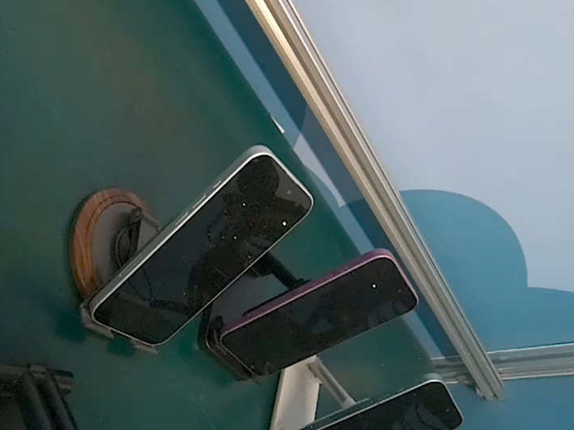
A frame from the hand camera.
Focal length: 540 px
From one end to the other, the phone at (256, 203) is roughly 5.7 inches.
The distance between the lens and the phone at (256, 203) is 12.4 inches.
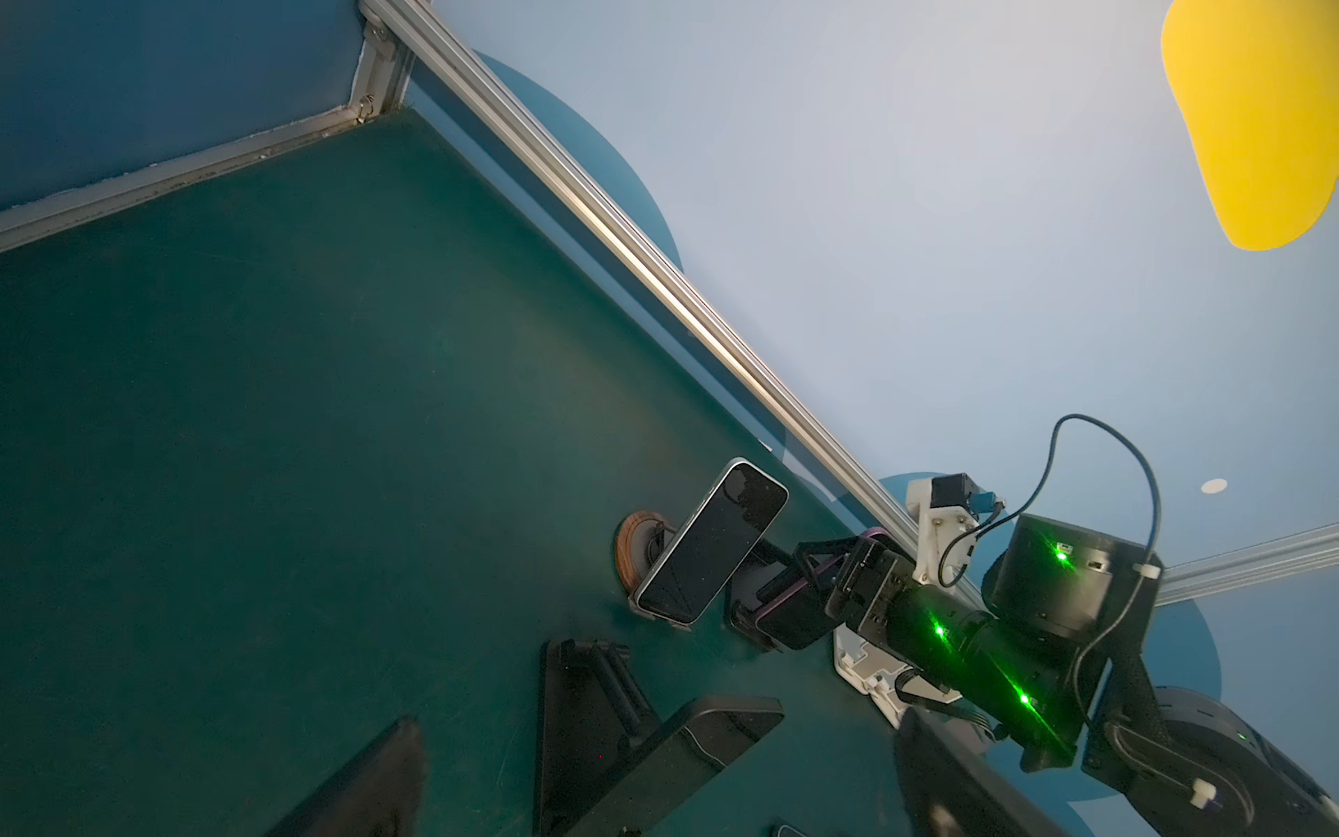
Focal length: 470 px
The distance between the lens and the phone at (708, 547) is 14.8 inches.
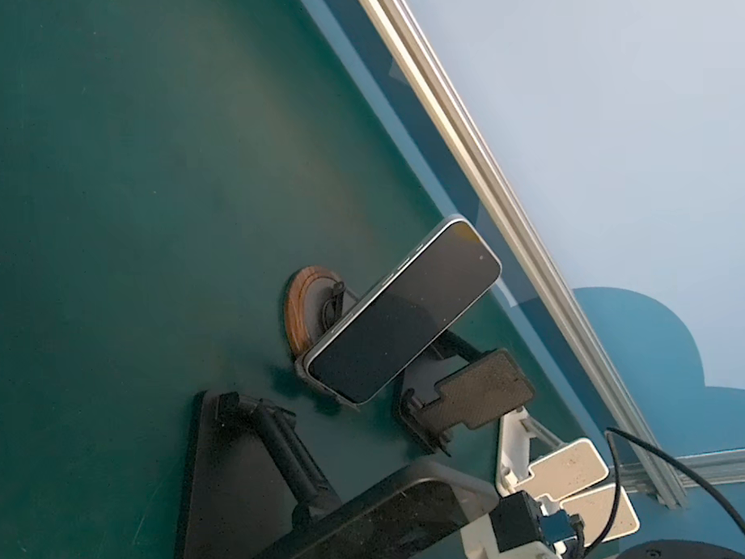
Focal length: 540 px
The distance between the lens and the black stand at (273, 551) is 9.2 inches.
